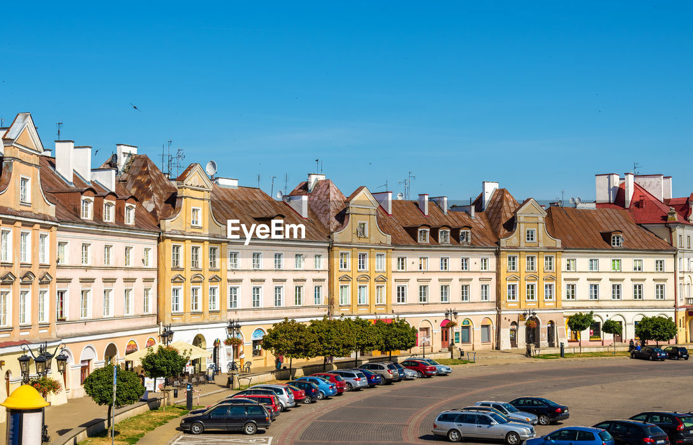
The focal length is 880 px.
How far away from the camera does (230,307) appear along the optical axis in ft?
251

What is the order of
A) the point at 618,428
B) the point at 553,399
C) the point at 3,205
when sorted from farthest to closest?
the point at 553,399 → the point at 3,205 → the point at 618,428

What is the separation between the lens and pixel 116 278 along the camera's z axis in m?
63.9

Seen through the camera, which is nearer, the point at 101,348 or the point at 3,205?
the point at 3,205

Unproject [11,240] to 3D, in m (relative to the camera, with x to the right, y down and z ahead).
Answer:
(-19.23, 1.02, 50.41)

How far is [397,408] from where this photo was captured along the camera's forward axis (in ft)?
183

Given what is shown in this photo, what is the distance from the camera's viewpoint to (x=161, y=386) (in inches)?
2463

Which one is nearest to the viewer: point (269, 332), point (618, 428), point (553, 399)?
point (618, 428)

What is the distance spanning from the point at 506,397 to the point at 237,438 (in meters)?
22.2

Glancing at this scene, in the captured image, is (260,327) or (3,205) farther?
(260,327)

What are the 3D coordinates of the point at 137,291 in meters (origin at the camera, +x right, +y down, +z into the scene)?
(-15.81, 5.26, 66.75)

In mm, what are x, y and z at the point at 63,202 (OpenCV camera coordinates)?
(-19118, -1376, 59426)

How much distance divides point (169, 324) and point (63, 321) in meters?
13.1

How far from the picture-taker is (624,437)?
40572 millimetres

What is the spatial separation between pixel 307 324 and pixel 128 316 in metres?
18.8

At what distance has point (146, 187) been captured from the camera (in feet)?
242

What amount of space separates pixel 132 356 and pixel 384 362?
23.3 metres

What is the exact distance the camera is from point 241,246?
77.9m

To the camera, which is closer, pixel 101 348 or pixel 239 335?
pixel 101 348

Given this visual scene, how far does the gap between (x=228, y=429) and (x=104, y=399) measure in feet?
23.0

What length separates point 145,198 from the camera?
72853 millimetres

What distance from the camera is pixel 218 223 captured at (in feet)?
248

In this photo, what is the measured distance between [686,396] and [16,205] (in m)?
46.3
